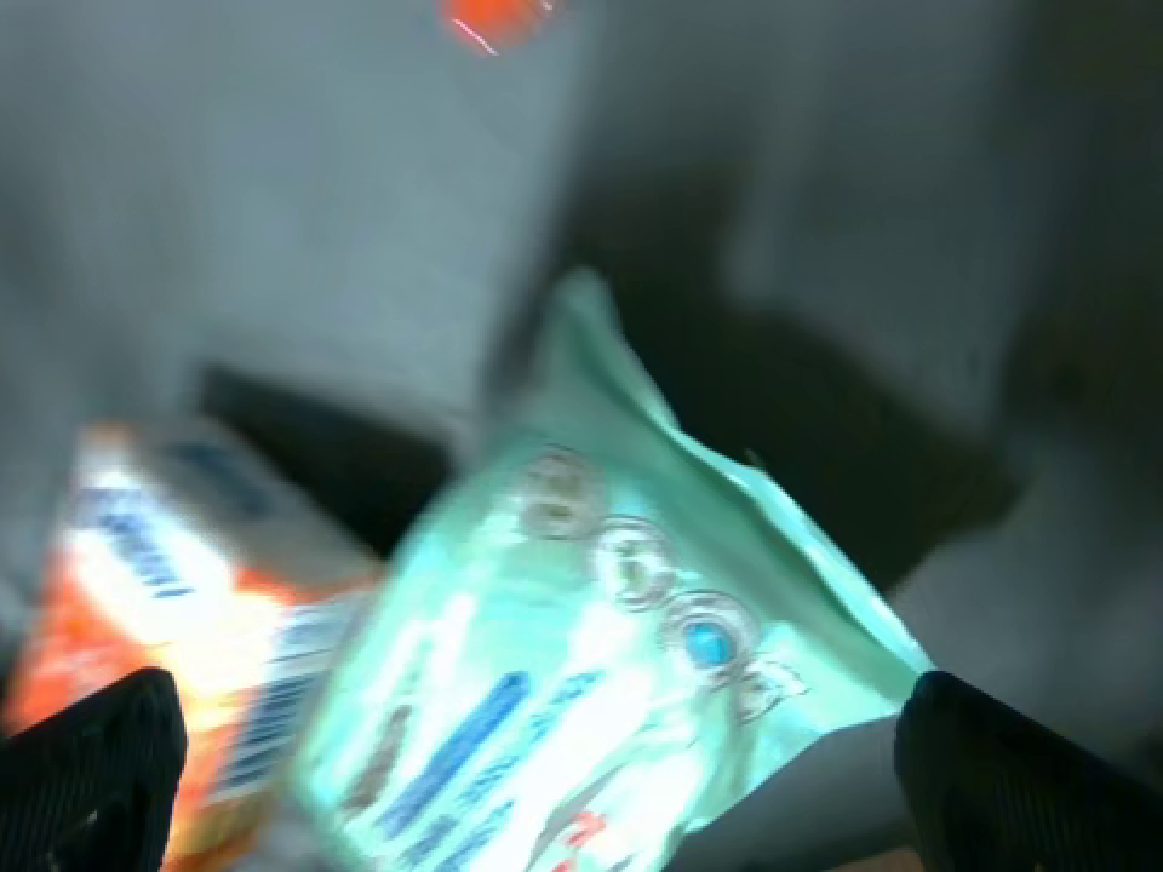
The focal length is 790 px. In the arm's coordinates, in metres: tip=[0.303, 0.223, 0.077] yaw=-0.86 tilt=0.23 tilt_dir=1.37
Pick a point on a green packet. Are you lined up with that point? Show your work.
Green packet: pixel (628, 633)
Where the gripper would land: (557, 592)
Gap right in the picture ≈ 0.012 m
Gap up in the picture ≈ -0.005 m
Picture right, in the arm's axes = (cos(yaw), sin(yaw)) = (cos(-0.86), sin(-0.86)) = (0.652, -0.758)
Picture up, in the arm's axes = (-sin(yaw), cos(yaw)) = (0.758, 0.652)
Move = gap right * picture right + gap up * picture up = 0.012 * (0.652, -0.758) + (-0.005) * (0.758, 0.652) = (0.004, -0.012) m
Target = tip + move = (0.303, 0.223) + (0.004, -0.012) = (0.307, 0.211) m
Length of the move = sqrt(0.004^2 + (-0.012)^2) = 0.013 m
Lined up (within 0.02 m)? 0.013 < 0.02, so yes
